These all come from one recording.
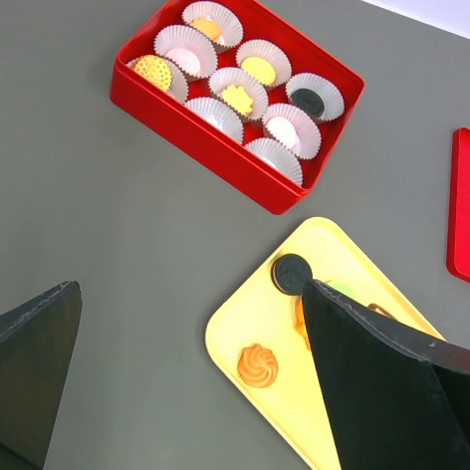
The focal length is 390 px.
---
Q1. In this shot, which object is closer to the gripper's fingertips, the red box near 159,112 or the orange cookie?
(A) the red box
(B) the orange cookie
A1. (A) the red box

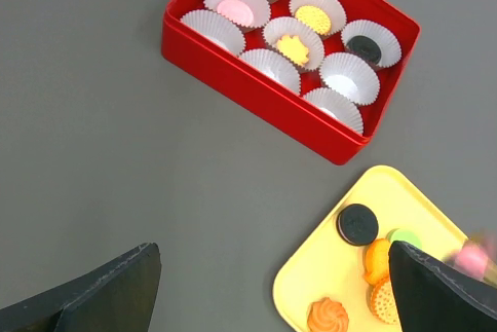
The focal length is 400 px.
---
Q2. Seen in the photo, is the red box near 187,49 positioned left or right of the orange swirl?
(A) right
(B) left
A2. (B) left

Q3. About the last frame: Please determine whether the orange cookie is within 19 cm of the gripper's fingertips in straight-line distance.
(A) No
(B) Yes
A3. (A) No

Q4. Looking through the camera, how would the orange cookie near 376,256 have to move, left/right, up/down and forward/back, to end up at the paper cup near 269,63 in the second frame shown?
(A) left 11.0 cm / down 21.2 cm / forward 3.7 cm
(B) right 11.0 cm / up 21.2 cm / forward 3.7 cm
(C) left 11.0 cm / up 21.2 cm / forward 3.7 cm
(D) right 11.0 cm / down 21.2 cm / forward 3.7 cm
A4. (C) left 11.0 cm / up 21.2 cm / forward 3.7 cm

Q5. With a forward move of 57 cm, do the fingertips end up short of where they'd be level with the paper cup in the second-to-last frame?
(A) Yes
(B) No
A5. (B) No

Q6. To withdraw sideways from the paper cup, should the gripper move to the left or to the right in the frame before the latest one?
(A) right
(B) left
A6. (B) left

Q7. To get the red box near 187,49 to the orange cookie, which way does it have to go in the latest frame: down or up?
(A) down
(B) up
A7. (A) down

